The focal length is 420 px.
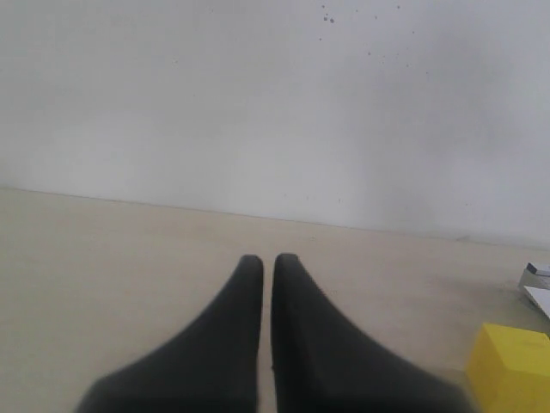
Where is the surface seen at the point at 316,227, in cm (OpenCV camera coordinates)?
(7.4, 6.8, 71.6)

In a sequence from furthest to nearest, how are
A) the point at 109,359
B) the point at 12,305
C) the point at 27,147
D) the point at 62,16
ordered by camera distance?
the point at 27,147
the point at 62,16
the point at 12,305
the point at 109,359

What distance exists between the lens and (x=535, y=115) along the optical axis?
678 mm

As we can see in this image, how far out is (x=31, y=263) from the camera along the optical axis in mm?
510

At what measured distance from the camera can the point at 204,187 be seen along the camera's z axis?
0.707m

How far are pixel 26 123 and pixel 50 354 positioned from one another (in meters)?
0.419

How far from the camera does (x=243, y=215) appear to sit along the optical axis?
723 mm

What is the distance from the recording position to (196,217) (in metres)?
0.691

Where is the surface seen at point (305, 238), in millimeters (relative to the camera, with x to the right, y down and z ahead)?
(51, 81, 668)

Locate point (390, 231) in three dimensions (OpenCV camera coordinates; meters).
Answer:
(0.205, 0.077, 0.741)

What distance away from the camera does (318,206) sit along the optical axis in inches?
28.46

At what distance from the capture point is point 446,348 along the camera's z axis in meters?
0.463

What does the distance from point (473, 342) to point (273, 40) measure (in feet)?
1.555

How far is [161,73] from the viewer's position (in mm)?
641

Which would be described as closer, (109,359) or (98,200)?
(109,359)

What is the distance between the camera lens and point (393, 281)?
0.580 metres

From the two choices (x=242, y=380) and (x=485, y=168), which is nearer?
(x=242, y=380)

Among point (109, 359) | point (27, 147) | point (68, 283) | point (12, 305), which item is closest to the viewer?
point (109, 359)

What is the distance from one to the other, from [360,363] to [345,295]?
48.6 cm

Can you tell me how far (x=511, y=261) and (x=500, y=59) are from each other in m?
0.317

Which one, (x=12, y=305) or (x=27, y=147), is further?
(x=27, y=147)

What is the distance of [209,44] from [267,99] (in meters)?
0.118

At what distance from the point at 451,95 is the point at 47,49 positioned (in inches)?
24.12
